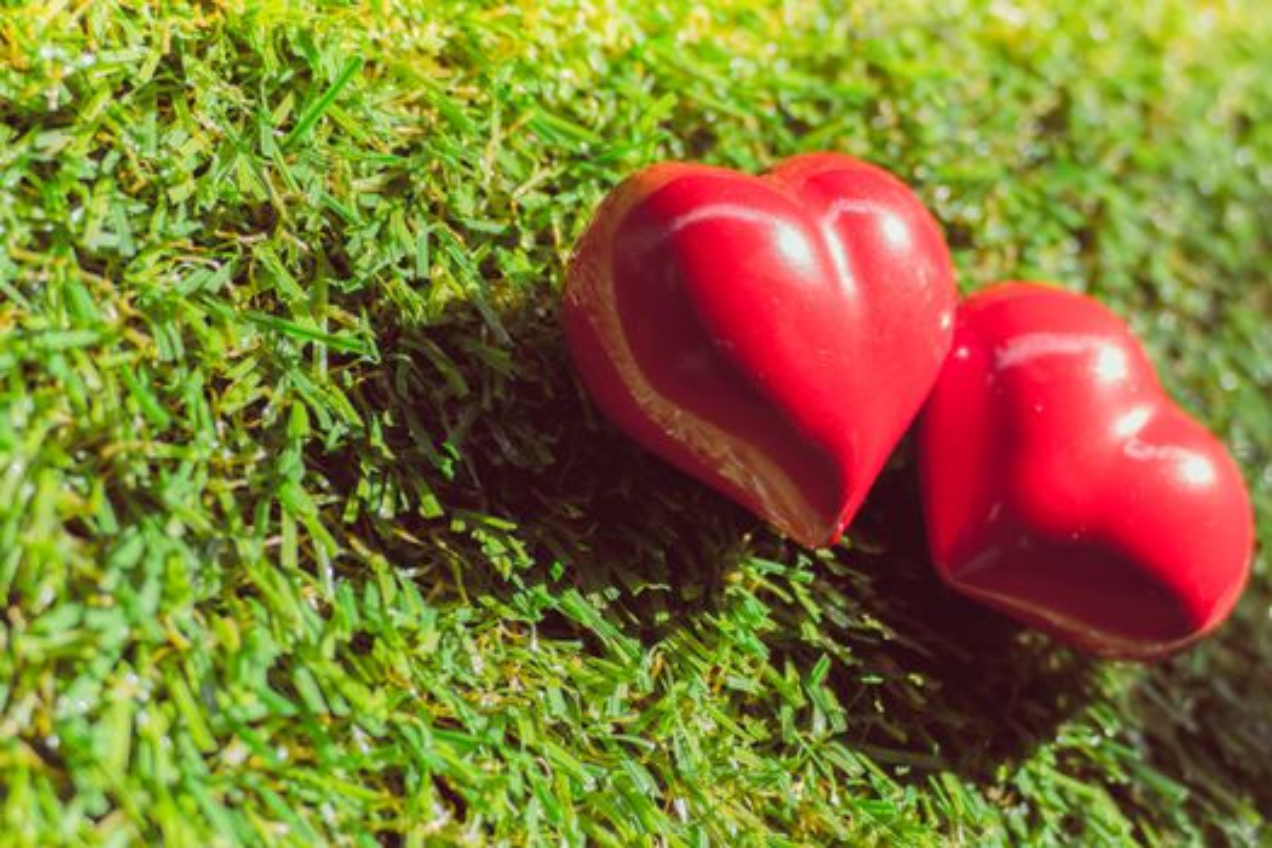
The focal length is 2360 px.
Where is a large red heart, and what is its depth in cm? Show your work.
Location: (766, 328)
Endpoints: (582, 241), (921, 400)
Size in the image = √((921 - 582)² + (400 - 241)²) = 374 px
Physical size ≈ 3.2 cm
Distance = focal length × physical size / size in the image = 2360 × 3.2 / 374 = 20.2 cm
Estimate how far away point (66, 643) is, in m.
0.181
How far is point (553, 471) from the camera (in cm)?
21.1
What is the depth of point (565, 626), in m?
0.206
